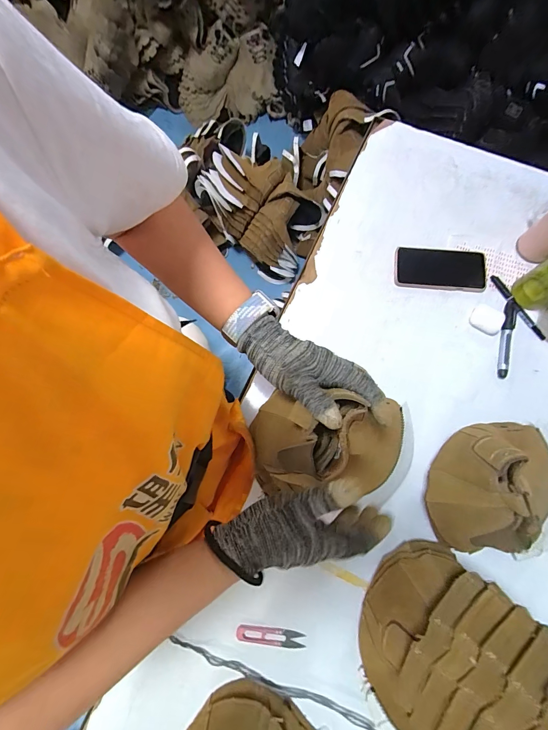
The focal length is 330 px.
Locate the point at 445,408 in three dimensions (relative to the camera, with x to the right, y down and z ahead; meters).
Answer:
(0.296, 0.075, 0.572)

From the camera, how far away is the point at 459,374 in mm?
589

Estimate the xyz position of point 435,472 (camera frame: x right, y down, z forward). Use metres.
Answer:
(0.231, 0.153, 0.473)

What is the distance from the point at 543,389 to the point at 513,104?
1.023m

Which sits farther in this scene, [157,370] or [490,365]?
[490,365]

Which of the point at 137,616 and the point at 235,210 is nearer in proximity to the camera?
the point at 137,616

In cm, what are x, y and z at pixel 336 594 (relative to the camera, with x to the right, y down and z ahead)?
(10.1, 36.6, 52.8)

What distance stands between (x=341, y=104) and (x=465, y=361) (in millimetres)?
1276

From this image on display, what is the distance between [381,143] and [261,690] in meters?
1.004

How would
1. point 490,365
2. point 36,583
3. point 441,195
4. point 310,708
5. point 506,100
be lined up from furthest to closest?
point 506,100, point 441,195, point 490,365, point 310,708, point 36,583

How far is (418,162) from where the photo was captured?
68.6 centimetres

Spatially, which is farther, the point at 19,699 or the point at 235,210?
the point at 235,210

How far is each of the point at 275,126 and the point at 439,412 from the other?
1863mm

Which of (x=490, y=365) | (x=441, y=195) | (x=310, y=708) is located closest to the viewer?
(x=310, y=708)

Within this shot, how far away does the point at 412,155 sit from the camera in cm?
69.1

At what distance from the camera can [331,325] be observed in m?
0.616

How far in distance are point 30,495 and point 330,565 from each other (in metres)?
0.496

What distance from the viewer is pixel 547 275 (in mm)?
560

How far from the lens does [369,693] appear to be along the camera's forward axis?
1.490 ft

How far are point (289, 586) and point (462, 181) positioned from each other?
834 mm

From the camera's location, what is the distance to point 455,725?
0.988ft

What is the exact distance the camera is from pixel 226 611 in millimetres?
523

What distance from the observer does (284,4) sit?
4.862 ft
